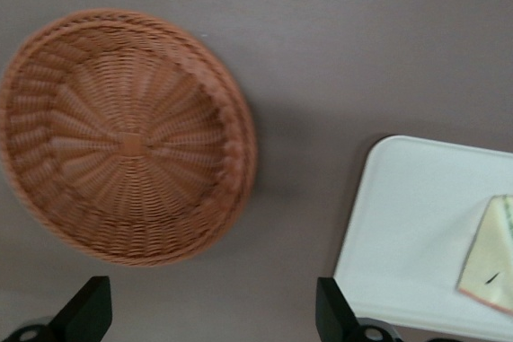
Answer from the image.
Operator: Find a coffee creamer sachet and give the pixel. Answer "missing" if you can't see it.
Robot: missing
